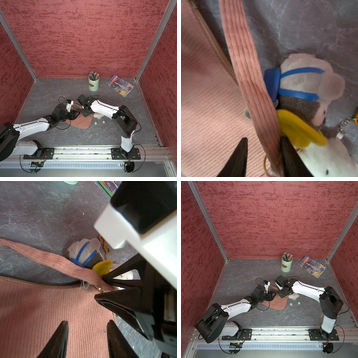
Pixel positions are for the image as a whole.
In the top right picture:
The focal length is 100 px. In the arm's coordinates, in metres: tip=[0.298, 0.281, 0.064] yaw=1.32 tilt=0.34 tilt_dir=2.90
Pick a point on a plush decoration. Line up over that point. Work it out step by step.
Plush decoration: pixel (306, 95)
Going straight down, the gripper lands at: (263, 143)
Gap right in the image ≈ 0.035 m
Gap up in the image ≈ 0.046 m
Image right, in the arm's axes = (cos(yaw), sin(yaw)) = (cos(1.32), sin(1.32)) = (0.248, 0.969)
Image up, in the arm's axes = (-sin(yaw), cos(yaw)) = (-0.969, 0.248)
Move = gap right × image right + gap up × image up = 0.035 × (0.248, 0.969) + 0.046 × (-0.969, 0.248) = (-0.036, 0.045) m
New position = tip + move = (0.298, 0.281) + (-0.036, 0.045) = (0.262, 0.326) m
Length of the move = √((-0.036)² + 0.045²) = 0.058 m
Lined up to begin with (within 0.02 m)? 0.058 ≥ 0.02, so no
